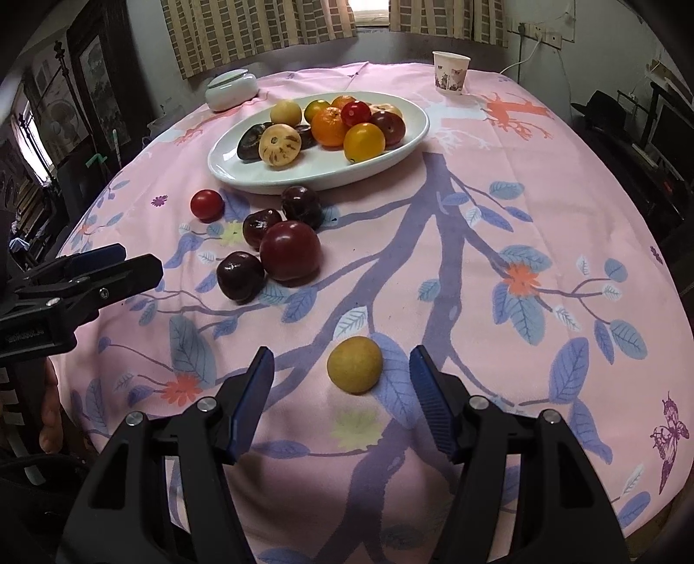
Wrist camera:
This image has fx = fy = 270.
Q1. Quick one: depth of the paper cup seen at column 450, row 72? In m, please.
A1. It's 0.341 m away.

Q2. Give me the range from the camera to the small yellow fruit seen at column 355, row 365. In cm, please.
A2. Approximately 12.0 cm.

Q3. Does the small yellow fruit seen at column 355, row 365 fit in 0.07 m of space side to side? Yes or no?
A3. yes

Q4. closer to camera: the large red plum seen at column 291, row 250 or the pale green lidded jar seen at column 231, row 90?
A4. The large red plum is nearer.

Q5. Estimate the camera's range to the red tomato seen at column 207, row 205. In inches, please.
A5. Maybe 8.7 in.

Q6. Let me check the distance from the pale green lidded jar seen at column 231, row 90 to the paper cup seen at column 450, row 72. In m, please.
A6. Somewhere around 0.480 m.

